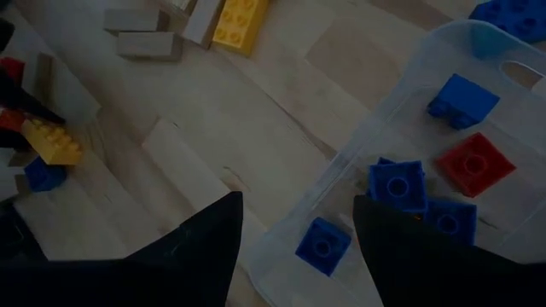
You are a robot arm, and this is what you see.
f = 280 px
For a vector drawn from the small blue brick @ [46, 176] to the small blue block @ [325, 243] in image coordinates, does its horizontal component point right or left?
right

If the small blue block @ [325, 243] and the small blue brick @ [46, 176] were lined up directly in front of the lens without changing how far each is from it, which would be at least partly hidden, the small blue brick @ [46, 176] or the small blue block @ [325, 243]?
the small blue brick

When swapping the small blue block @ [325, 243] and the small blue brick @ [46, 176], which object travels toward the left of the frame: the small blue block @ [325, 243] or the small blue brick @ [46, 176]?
the small blue block

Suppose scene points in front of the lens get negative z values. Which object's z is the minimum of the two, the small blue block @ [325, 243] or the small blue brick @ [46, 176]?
the small blue brick

